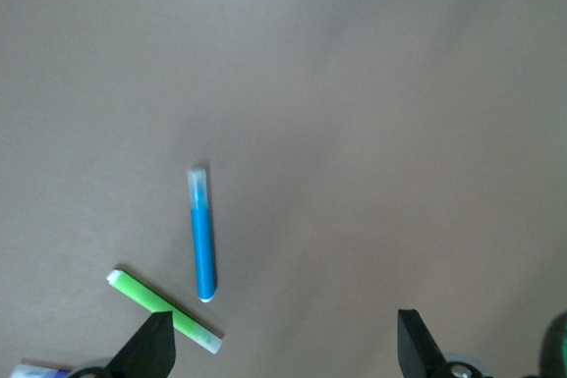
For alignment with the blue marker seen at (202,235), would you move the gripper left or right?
Left
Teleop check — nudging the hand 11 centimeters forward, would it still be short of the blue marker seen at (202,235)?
Yes
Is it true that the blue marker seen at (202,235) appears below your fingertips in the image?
No
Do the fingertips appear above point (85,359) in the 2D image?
Yes
